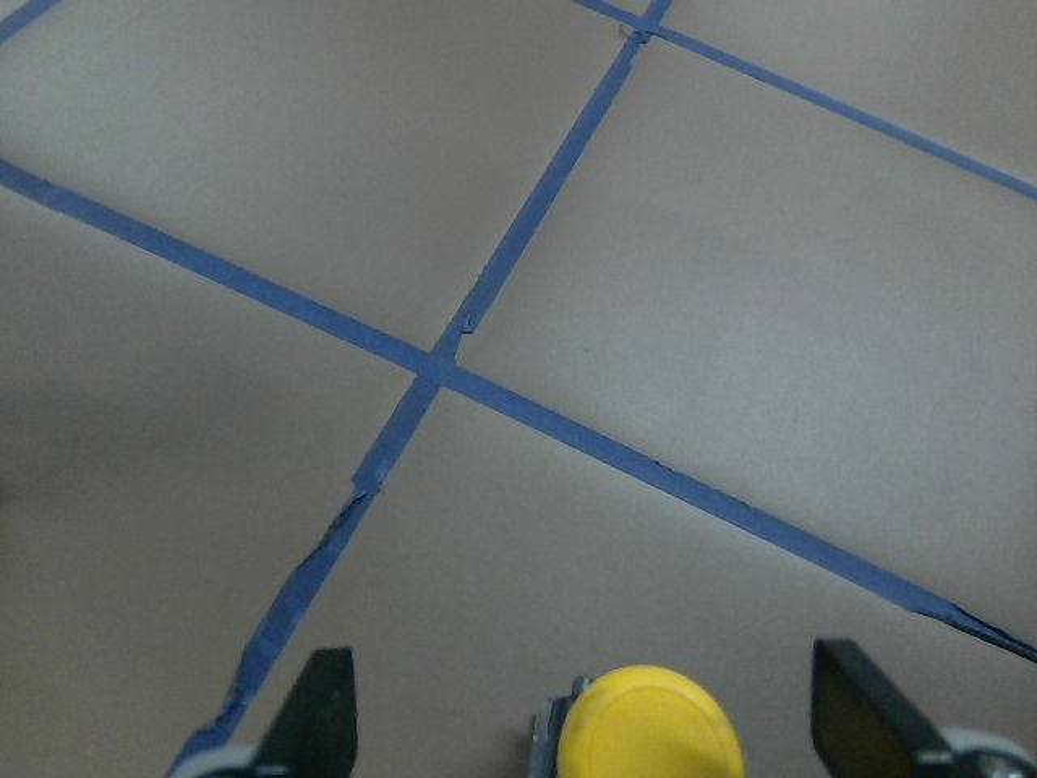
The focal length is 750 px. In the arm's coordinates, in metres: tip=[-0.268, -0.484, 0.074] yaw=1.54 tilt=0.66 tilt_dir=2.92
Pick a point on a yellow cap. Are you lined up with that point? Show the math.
Yellow cap: pixel (652, 733)
Going straight down, the gripper lands at: (529, 718)
Gap right in the picture ~ 0.013 m
Gap up in the picture ~ -0.014 m
Picture right, in the arm's axes = (cos(yaw), sin(yaw)) = (cos(1.54), sin(1.54)) = (0.031, 1.000)
Picture up, in the arm's axes = (-sin(yaw), cos(yaw)) = (-1.000, 0.031)
Move = gap right * picture right + gap up * picture up = 0.013 * (0.031, 1.000) + (-0.014) * (-1.000, 0.031) = (0.014, 0.013) m
New position = tip + move = (-0.268, -0.484) + (0.014, 0.013) = (-0.254, -0.471) m
Distance to move = sqrt(0.014**2 + 0.013**2) = 0.019 m
Lined up (within 0.02 m)? 0.019 < 0.02, so yes
